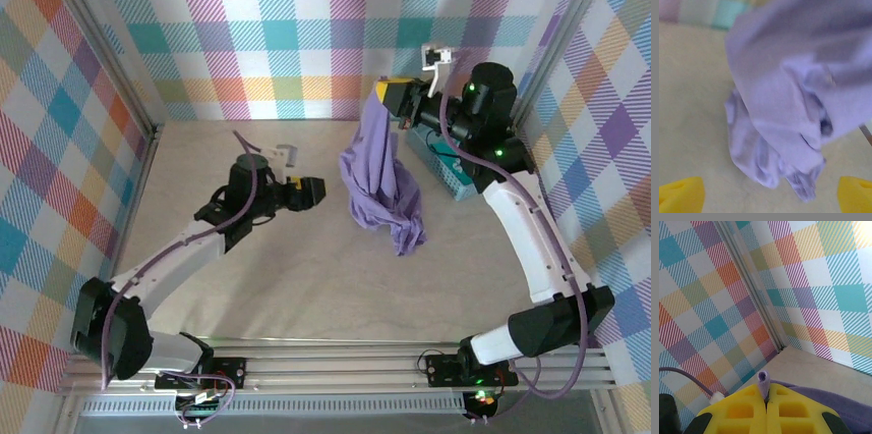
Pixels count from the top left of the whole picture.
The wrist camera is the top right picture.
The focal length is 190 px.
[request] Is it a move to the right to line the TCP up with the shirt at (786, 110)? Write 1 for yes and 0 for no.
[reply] 1
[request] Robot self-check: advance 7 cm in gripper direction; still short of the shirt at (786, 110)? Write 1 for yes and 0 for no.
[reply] 1
